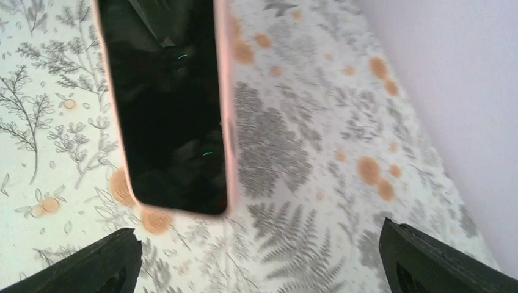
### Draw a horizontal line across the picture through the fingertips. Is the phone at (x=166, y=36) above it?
yes

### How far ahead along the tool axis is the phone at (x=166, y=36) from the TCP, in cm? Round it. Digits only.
6

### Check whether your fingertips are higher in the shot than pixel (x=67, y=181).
no

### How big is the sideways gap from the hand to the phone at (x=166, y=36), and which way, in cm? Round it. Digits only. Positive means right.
-5

